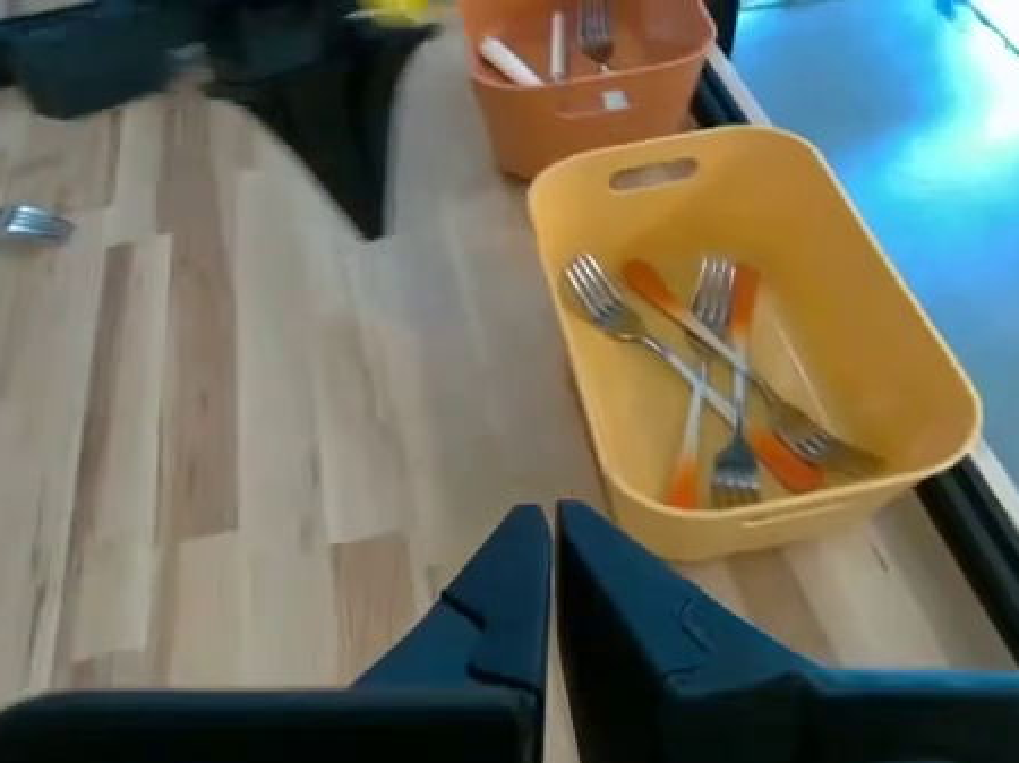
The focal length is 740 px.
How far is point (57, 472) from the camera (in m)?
0.39
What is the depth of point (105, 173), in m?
0.53
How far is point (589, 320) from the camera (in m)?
0.41
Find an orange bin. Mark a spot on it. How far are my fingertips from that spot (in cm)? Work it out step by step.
Where the fingertips would meet: at (549, 532), depth ≈ 10.9 cm
Orange bin: at (589, 80), depth ≈ 40.7 cm
Ahead = object depth - fingertip depth = 40.7 - 10.9 = 29.8 cm
Right of the fingertips ≈ 5.1 cm
Down from the fingertips ≈ -20.1 cm
Straight-line distance = sqrt(ahead^2 + right^2 + down^2) = sqrt(29.8^2 + 5.1^2 + (-20.1)^2) = 36.3 cm
